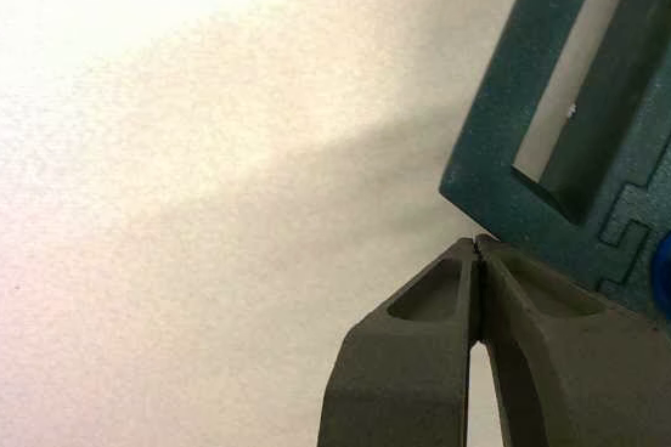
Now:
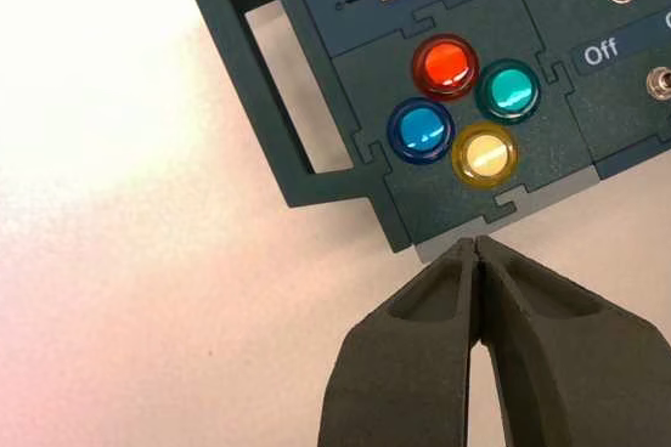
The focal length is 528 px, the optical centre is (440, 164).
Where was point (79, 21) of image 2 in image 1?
out of view
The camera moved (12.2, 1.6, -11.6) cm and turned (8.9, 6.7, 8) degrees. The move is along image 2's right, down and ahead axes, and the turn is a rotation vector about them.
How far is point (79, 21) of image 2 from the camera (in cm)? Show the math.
In image 1: out of view, so can't triangulate
Depth by eye: about 30.8 cm
